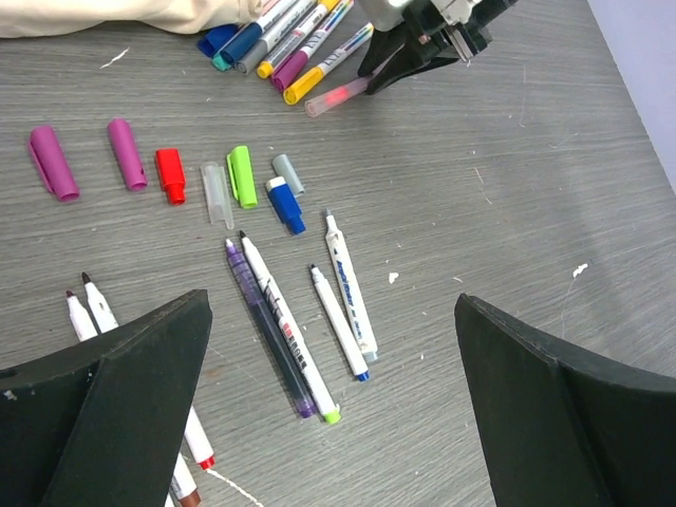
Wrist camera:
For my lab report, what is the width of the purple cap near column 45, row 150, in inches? 0.6 inches wide.
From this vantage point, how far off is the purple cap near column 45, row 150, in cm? The purple cap near column 45, row 150 sits about 22.4 centimeters away.
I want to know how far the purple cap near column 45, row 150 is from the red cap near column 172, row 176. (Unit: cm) The distance is about 6.6 centimeters.
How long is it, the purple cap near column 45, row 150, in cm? 4.3 centimeters end to end.
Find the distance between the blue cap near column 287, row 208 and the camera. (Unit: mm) I'd say 279 millimeters.
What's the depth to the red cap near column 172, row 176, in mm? Around 249 millimeters.
